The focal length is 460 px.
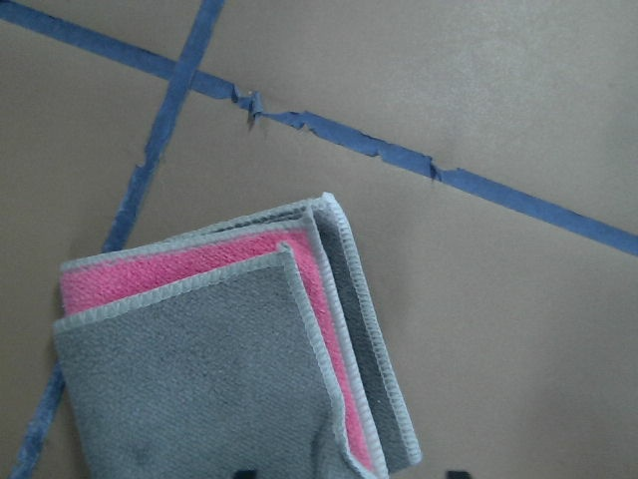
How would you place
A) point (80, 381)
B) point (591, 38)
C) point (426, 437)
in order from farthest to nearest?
point (591, 38) → point (426, 437) → point (80, 381)

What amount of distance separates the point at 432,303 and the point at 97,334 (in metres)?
0.152

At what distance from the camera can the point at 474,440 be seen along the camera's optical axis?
0.221 m

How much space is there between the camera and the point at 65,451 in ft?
0.663

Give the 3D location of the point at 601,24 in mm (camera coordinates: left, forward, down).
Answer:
(-149, 244, -115)

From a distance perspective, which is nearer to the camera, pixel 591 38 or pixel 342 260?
pixel 342 260

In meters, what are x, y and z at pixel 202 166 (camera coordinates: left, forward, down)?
(0.055, 0.220, -0.036)

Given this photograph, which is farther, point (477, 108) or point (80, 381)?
point (477, 108)

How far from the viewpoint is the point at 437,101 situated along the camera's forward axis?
0.233 m

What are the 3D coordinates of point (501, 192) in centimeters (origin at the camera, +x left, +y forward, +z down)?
(-9.1, 23.2, -2.5)

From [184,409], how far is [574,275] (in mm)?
197

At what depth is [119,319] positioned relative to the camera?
199mm

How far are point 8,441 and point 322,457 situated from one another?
13.7 centimetres

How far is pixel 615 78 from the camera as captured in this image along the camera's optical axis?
0.242 m

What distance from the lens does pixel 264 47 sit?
22.7cm

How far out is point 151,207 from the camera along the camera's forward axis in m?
0.216

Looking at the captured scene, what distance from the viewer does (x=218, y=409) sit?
20.2 cm

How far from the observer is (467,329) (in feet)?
0.738

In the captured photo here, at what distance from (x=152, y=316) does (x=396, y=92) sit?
15.7 centimetres

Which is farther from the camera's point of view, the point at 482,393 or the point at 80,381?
the point at 482,393

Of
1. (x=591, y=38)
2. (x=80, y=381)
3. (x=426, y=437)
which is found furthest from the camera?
(x=591, y=38)

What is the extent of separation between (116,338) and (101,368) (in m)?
0.014
